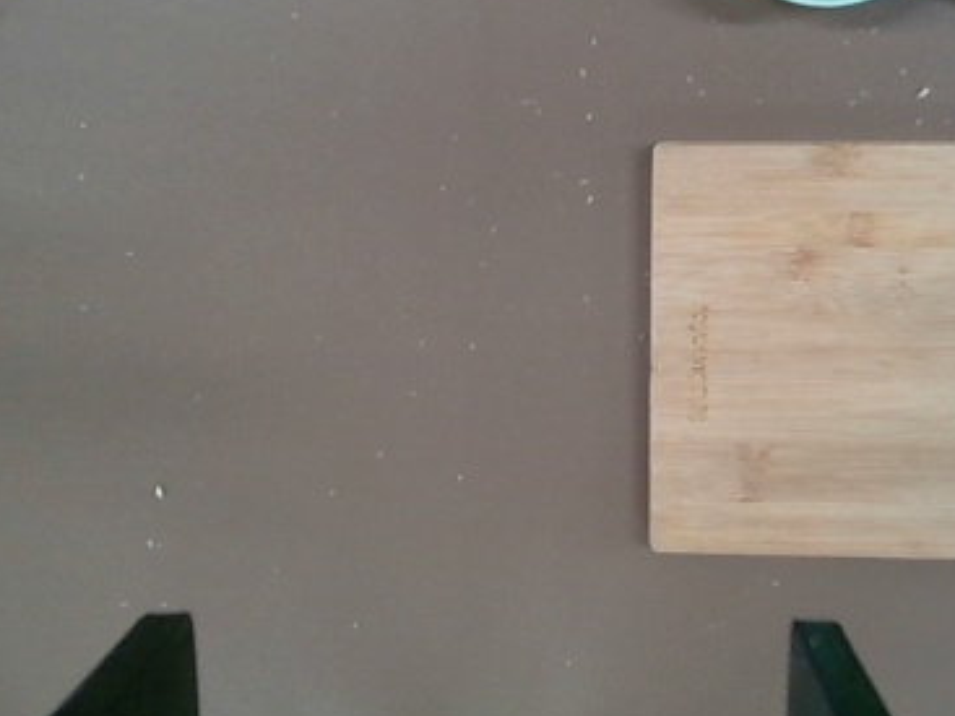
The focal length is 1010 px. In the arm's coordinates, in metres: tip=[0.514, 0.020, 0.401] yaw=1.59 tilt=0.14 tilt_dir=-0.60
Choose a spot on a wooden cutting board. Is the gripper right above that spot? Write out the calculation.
Wooden cutting board: at (865, 305)
Spot straight below the gripper: (599, 220)
Error right in the picture ≈ 0.143 m
Error up in the picture ≈ -0.045 m
Picture right, in the arm's axes = (cos(yaw), sin(yaw)) = (cos(1.59), sin(1.59)) = (-0.019, 1.000)
Picture up, in the arm's axes = (-sin(yaw), cos(yaw)) = (-1.000, -0.019)
Move = error right * picture right + error up * picture up = 0.143 * (-0.019, 1.000) + (-0.045) * (-1.000, -0.019) = (0.042, 0.144) m
Goal = tip + move = (0.514, 0.020) + (0.042, 0.144) = (0.556, 0.164) m
Distance to move = sqrt(0.042^2 + 0.144^2) = 0.150 m
Lined up (within 0.02 m)? 0.150 >= 0.02, so no
